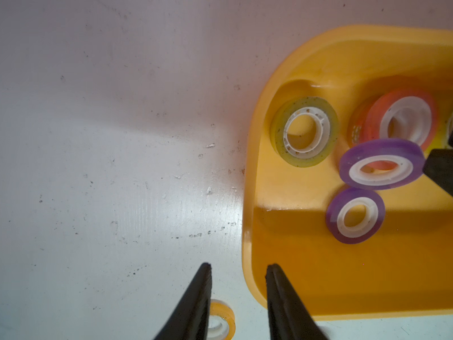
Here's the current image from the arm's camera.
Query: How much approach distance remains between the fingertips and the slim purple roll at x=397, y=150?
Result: Looks like 2.5in.
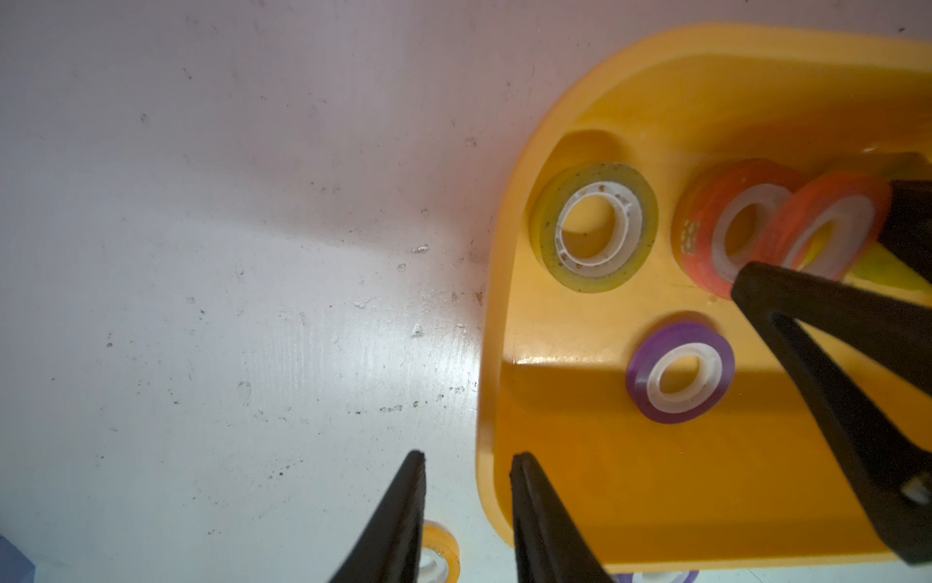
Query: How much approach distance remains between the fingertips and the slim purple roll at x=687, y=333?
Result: Looks like 2.8in.
